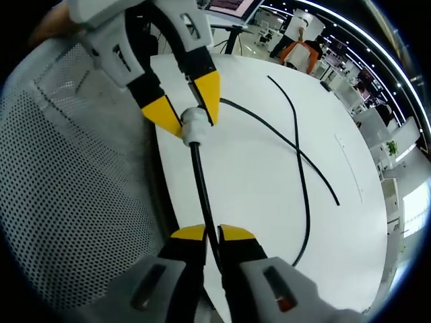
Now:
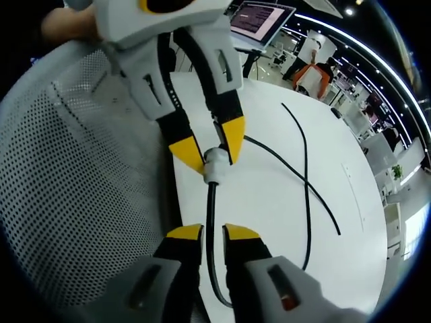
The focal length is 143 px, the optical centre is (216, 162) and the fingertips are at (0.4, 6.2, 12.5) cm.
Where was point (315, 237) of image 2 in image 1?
[313, 210]
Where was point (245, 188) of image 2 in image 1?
[232, 157]
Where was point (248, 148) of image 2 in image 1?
[233, 116]
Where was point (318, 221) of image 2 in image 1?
[314, 189]
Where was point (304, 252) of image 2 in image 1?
[304, 230]
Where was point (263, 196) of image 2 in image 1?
[253, 164]
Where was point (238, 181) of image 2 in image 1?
[224, 149]
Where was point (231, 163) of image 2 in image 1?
[212, 124]
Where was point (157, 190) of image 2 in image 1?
[146, 175]
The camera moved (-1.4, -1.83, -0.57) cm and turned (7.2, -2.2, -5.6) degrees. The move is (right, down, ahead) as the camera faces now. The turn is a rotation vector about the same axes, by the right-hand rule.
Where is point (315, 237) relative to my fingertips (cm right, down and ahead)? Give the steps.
In image 1: (313, 210)
Lens distortion: too large to triangulate
Depth ≈ 22.2 cm
Right of the camera ≈ 21.6 cm
Down from the camera ≈ 16.3 cm
From the fingertips = (right, down, depth) − fingertips = (21.6, 16.3, 22.2) − (0.4, 6.2, 12.5) = (21.2, 10.1, 9.7) cm
Between the fingers? no
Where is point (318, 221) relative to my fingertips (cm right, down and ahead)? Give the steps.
In image 1: (314, 189)
Lens distortion: too large to triangulate
Depth ≈ 24.5 cm
Right of the camera ≈ 23.3 cm
Down from the camera ≈ 13.3 cm
From the fingertips = (right, down, depth) − fingertips = (23.3, 13.3, 24.5) − (0.4, 6.2, 12.5) = (22.9, 7.1, 12.0) cm
Between the fingers? no
